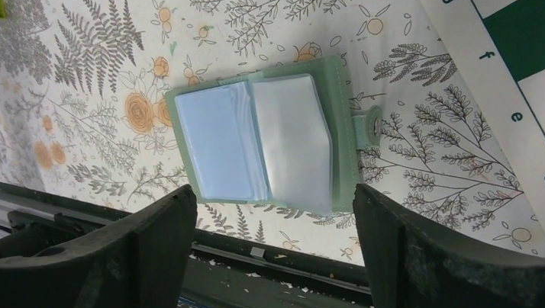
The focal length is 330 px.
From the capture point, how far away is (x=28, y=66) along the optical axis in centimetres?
39.5

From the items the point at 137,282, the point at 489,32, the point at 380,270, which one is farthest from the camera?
the point at 489,32

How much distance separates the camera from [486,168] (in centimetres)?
18.7

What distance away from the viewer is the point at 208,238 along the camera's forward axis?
32.6 centimetres

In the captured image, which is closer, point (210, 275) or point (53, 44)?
point (210, 275)

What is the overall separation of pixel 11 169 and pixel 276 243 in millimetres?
457

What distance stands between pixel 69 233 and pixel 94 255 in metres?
0.448

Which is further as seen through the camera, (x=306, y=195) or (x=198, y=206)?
(x=198, y=206)

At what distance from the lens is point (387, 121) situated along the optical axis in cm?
20.7

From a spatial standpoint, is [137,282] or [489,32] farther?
[489,32]

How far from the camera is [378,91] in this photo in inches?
8.05

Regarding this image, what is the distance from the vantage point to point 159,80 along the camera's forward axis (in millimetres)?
295

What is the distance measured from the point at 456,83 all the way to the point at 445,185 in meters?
0.062

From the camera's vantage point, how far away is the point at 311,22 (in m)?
0.213

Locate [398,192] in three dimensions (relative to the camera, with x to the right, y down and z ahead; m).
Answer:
(0.083, 0.025, 0.216)

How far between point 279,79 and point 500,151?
135mm

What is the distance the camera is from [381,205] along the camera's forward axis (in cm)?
11.4

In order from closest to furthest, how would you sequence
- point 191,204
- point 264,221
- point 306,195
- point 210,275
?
point 191,204, point 306,195, point 264,221, point 210,275

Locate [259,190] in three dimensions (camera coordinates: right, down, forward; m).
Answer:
(-0.011, 0.029, 0.264)

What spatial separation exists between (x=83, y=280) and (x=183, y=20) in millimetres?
241

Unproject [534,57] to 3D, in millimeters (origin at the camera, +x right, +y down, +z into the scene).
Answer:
(131, -48, 162)

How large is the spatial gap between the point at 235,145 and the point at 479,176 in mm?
166

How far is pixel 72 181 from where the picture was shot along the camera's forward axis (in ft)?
1.371
